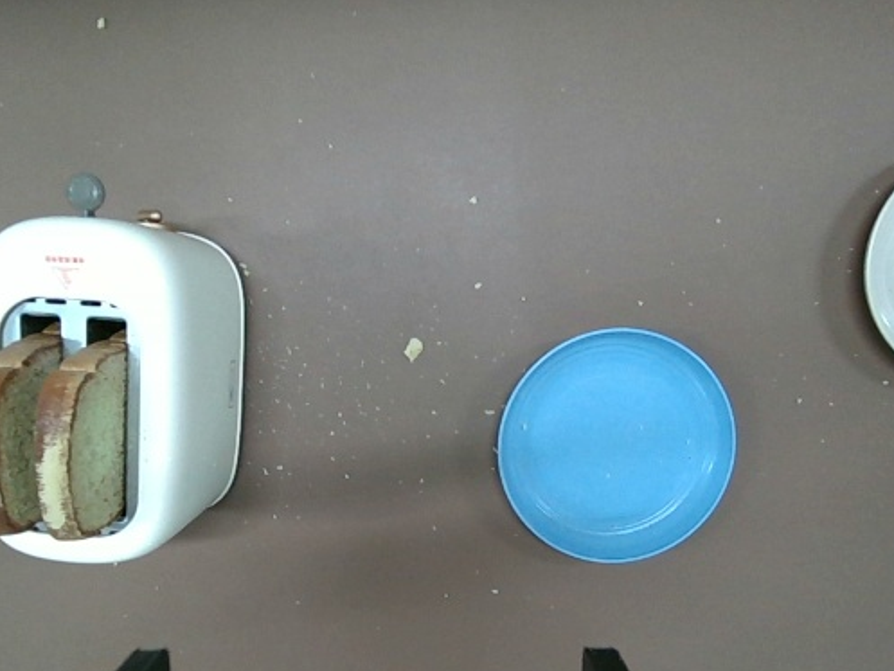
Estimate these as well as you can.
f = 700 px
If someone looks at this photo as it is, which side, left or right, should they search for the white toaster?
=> left
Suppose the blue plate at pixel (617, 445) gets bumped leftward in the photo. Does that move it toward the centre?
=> yes
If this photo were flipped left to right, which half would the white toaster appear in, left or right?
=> right
